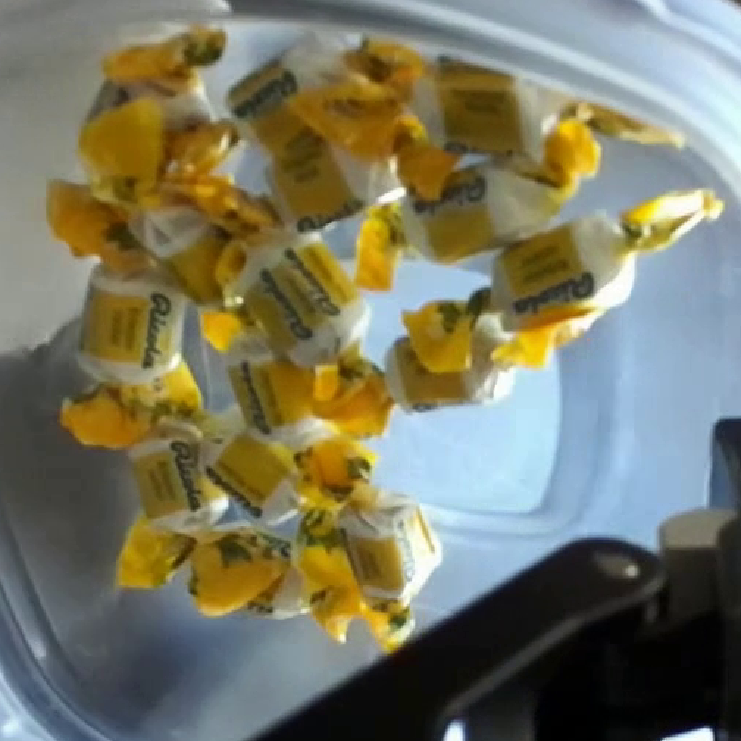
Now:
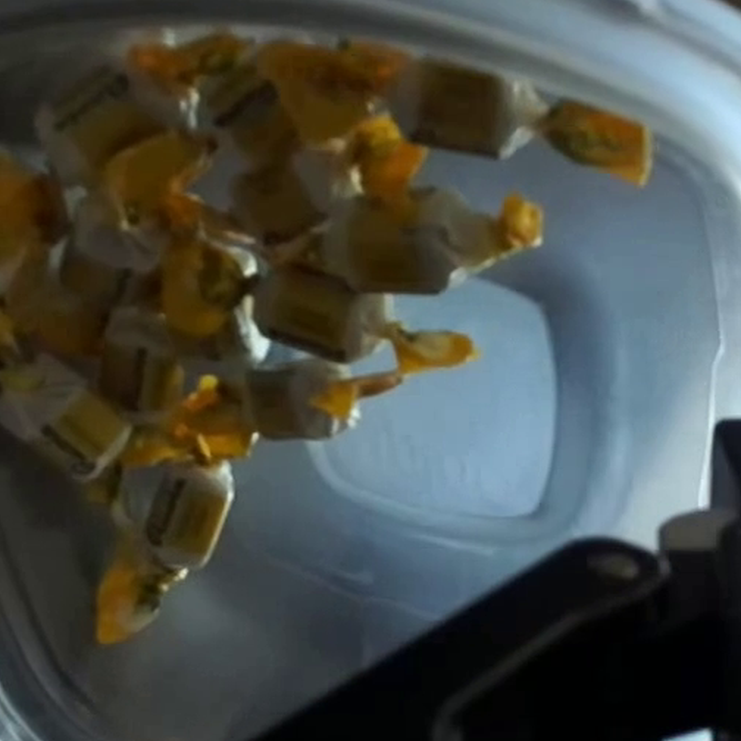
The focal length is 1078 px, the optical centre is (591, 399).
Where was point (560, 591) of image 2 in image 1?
on the gripper
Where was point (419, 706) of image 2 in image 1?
on the gripper
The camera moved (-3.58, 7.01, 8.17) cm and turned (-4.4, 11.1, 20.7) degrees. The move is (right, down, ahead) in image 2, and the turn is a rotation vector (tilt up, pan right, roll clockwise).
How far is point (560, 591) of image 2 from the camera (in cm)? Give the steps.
Same point in image 1: it moves with the camera, so can't triangulate
Estimated depth ~ 11.5 cm
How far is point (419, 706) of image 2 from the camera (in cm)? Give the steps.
Same point in image 1: it moves with the camera, so can't triangulate
Estimated depth ~ 9.7 cm
